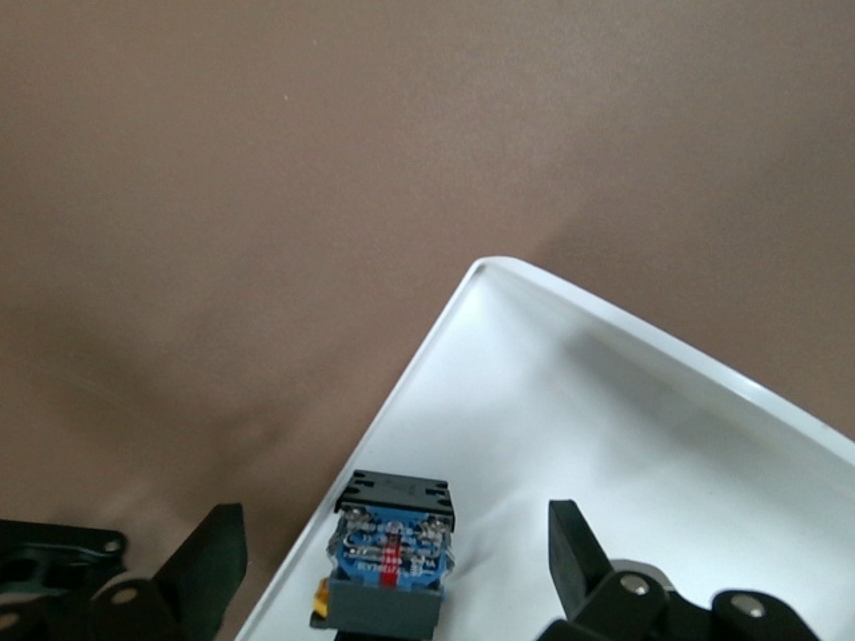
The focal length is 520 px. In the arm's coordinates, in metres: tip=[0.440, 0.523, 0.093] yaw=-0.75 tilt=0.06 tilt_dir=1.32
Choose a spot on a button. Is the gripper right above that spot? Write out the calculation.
Button: at (388, 553)
Spot straight below the gripper: (412, 435)
Error right in the picture ≈ -0.005 m
Error up in the picture ≈ -0.020 m
Picture right, in the arm's axes = (cos(yaw), sin(yaw)) = (cos(-0.75), sin(-0.75)) = (0.732, -0.682)
Picture up, in the arm's axes = (-sin(yaw), cos(yaw)) = (0.682, 0.732)
Move = error right × picture right + error up × picture up = -0.005 × (0.732, -0.682) + (-0.020) × (0.682, 0.732) = (-0.017, -0.011) m
Target = tip + move = (0.440, 0.523) + (-0.017, -0.011) = (0.423, 0.512) m
Distance to move = √((-0.017)² + (-0.011)²) = 0.02025 m
Lined up (within 0.02 m)? 0.02025 ≥ 0.02, so no
